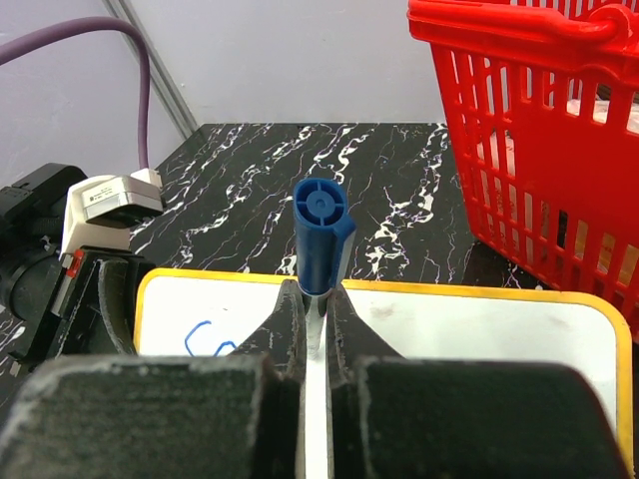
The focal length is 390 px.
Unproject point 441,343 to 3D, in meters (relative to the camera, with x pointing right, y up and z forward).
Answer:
(0.062, -0.053, 0.206)

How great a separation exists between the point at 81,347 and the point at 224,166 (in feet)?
1.482

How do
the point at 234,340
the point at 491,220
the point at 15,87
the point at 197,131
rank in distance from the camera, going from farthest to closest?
the point at 197,131 > the point at 15,87 > the point at 491,220 > the point at 234,340

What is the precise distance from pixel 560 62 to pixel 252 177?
1.615 ft

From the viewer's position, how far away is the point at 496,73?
0.247 metres

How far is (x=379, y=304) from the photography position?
22.0 cm

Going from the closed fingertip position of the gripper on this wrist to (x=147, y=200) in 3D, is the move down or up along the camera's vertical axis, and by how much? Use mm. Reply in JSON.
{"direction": "up", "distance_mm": 52}

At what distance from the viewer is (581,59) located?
189 mm

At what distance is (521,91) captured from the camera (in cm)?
24.3

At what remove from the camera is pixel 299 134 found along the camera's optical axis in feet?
2.252

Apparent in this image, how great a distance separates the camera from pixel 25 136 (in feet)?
1.919

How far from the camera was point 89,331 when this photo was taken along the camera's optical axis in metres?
0.281

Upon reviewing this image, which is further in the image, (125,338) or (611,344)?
(125,338)

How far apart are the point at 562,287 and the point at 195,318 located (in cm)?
30.0

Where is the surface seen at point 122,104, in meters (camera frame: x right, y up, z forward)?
(-0.367, 0.255, 0.708)

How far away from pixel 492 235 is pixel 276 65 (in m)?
0.465

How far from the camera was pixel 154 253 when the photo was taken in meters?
0.556

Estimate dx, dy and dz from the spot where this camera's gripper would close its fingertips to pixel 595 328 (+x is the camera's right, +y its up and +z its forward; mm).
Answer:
(131, -21, 34)

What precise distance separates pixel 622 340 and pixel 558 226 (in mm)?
134

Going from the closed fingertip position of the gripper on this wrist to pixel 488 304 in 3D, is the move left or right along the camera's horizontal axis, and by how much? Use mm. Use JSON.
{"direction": "right", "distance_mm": 87}

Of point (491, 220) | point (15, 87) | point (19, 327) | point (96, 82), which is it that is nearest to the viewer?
point (491, 220)

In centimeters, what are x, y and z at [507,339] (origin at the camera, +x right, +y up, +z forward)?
(9.3, -4.8, 19.5)

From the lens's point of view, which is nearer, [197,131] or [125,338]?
[125,338]

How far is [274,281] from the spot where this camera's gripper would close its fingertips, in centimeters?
10.8

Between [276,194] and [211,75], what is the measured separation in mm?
313

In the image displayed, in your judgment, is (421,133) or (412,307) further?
(421,133)

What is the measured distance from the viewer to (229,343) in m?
0.256
